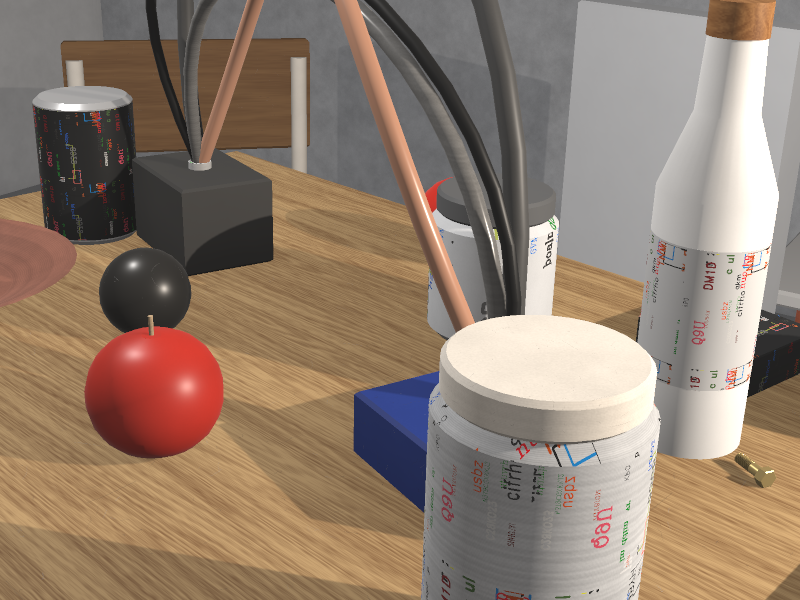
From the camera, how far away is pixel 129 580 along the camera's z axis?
481mm

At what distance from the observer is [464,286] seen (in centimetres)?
68.9

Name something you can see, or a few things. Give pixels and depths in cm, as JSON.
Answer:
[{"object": "ball", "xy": [144, 290], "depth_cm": 67.9}, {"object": "bolt", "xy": [756, 470], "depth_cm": 56.6}]

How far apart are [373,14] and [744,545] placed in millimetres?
315

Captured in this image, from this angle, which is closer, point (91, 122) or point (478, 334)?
point (478, 334)

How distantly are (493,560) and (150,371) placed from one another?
0.778ft

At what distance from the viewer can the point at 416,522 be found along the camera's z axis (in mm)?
527

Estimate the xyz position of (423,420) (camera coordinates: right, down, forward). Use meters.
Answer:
(0.011, 0.058, 0.543)

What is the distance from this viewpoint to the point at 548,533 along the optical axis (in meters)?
0.358

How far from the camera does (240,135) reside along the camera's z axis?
200.2cm

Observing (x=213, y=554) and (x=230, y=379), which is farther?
(x=230, y=379)

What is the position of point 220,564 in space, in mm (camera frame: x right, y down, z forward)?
(-79, 116, 493)

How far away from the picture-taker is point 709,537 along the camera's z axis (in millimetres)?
522

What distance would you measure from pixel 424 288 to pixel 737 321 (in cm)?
28.6

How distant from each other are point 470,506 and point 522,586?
0.031 m

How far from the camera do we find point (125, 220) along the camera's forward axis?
87.5 centimetres

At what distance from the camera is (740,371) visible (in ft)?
1.886

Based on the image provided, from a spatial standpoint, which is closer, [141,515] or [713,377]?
[141,515]
